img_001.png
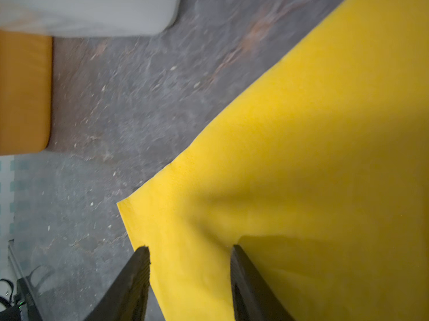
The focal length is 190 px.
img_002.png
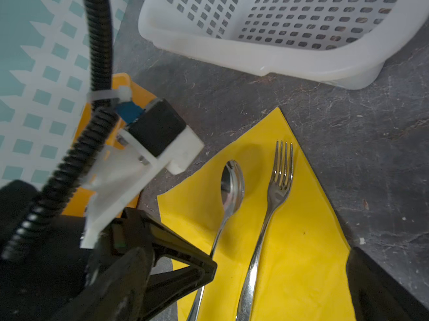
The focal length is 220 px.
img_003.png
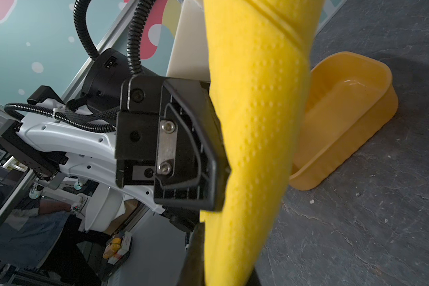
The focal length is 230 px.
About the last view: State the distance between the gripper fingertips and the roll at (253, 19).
3.2in
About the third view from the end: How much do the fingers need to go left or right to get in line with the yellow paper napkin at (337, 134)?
2.1in to the right
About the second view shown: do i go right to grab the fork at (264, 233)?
Yes
